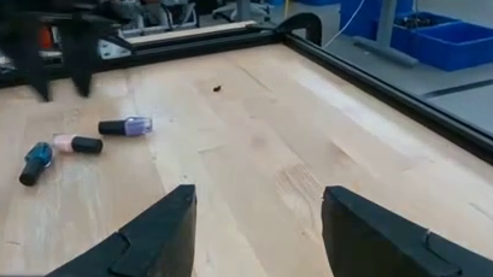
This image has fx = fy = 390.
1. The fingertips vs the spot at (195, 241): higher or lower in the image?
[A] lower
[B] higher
[B]
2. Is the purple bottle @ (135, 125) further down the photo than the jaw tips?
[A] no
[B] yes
[A]
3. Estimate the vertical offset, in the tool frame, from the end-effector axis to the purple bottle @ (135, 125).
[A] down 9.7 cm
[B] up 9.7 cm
[A]
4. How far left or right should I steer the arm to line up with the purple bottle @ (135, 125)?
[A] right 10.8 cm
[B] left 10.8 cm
[B]
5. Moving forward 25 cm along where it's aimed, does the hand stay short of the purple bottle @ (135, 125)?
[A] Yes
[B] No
[A]
